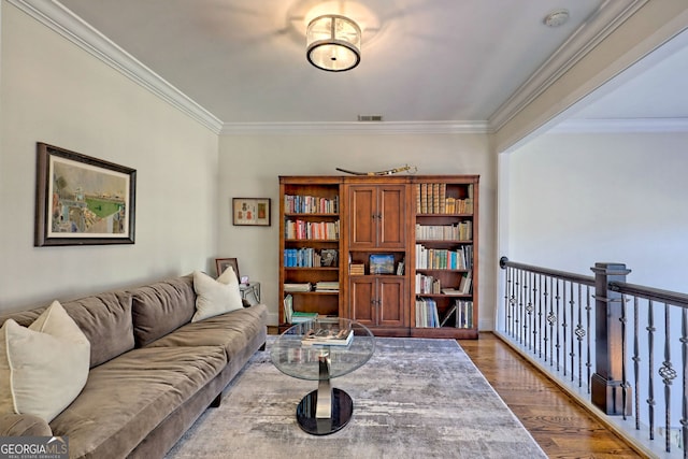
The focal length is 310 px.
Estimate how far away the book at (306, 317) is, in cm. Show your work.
Endpoints: (291, 316), (317, 316)
Actual span ~ 31.9 cm
Span in the image = 317 - 291 = 26 px
Distance from the camera = focal length * actual span / span in the image = 310 * 31.9 / 26 = 380.3 cm
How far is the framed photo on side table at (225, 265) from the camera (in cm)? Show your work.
Endpoints: (216, 268), (238, 268)
Actual span ~ 28.5 cm
Span in the image = 238 - 216 = 22 px
Distance from the camera = focal length * actual span / span in the image = 310 * 28.5 / 22 = 401.6 cm
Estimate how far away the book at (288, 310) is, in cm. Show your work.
Endpoints: (287, 294), (289, 323)
Actual span ~ 35.6 cm
Span in the image = sqrt((289 - 287)**2 + (323 - 294)**2) = 29 px
Distance from the camera = focal length * actual span / span in the image = 310 * 35.6 / 29 = 380.6 cm
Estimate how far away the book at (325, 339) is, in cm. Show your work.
Endpoints: (302, 338), (353, 337)
Actual span ~ 36.9 cm
Span in the image = sqrt((353 - 302)**2 + (338 - 337)**2) = 51 px
Distance from the camera = focal length * actual span / span in the image = 310 * 36.9 / 51 = 224.3 cm
